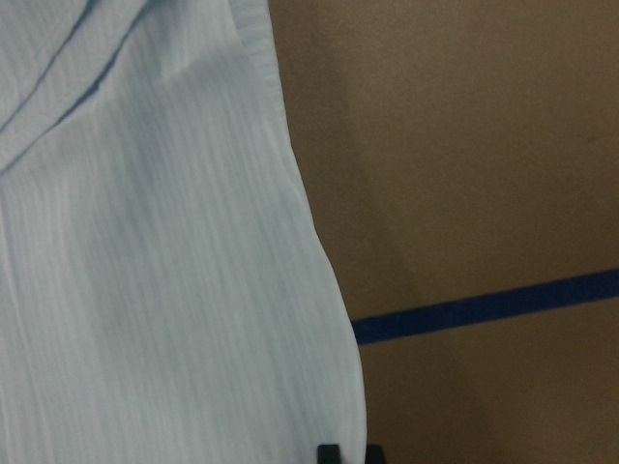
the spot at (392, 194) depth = 6.6 in
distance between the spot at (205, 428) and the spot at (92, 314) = 2.5 in
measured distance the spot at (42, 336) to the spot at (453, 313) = 6.4 in
